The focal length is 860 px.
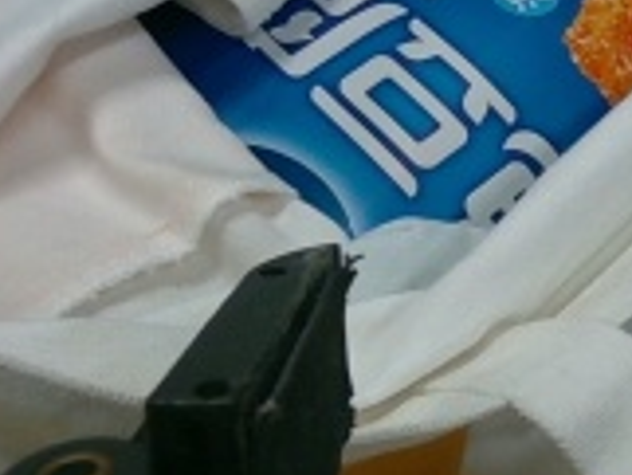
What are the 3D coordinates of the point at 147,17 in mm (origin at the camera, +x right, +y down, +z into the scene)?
(-40, -55, 226)

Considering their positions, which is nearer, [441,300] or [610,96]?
[441,300]

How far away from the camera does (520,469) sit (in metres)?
0.154

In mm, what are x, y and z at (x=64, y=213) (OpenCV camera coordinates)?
(-46, -4, 175)

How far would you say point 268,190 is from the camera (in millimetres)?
180

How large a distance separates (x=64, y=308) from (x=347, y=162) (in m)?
0.068

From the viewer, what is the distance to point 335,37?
0.215 metres

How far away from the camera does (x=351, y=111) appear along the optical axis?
7.98 inches

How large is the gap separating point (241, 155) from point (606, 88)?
0.294ft

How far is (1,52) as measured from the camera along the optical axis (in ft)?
0.593

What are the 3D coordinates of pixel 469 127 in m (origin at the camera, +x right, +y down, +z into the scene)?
(0.036, -0.026, 0.197)

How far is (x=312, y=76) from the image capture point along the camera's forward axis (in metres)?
0.210

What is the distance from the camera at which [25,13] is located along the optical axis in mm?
189

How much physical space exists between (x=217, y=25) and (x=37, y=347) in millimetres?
116

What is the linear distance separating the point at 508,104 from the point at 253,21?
0.205ft

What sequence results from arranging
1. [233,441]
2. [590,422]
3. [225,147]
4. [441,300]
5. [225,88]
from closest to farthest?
1. [233,441]
2. [590,422]
3. [441,300]
4. [225,147]
5. [225,88]

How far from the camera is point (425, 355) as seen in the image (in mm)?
142

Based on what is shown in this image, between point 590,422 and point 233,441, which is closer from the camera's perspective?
point 233,441

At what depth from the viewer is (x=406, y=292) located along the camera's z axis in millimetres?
157

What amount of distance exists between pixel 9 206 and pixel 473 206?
9.2 cm

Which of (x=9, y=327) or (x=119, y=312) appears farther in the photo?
(x=119, y=312)

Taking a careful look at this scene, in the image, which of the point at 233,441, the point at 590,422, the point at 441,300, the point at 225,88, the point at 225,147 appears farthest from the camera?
the point at 225,88

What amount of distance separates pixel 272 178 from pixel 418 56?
51 millimetres
